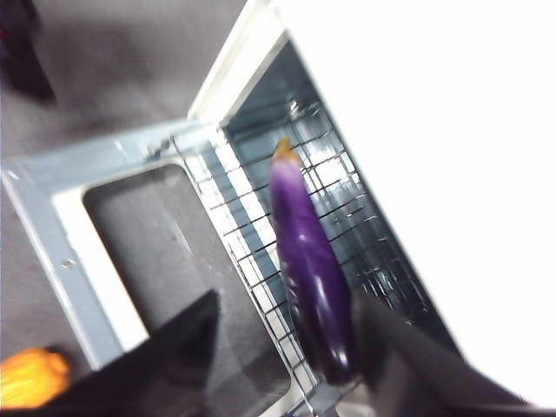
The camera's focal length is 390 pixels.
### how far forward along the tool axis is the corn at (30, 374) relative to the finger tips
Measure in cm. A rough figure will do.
That'd be 9 centimetres.

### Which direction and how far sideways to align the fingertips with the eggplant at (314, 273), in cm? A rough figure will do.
2 centimetres to the right or so.

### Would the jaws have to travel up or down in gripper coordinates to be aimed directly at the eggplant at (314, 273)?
Shift down.

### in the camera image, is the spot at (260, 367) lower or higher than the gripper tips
The spot at (260, 367) is lower in the camera image.

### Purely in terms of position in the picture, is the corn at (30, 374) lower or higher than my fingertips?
In the picture, the corn at (30, 374) appears lower than the fingertips.

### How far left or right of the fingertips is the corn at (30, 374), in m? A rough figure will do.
0.16 metres to the left.

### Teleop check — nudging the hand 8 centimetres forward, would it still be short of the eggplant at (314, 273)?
Yes

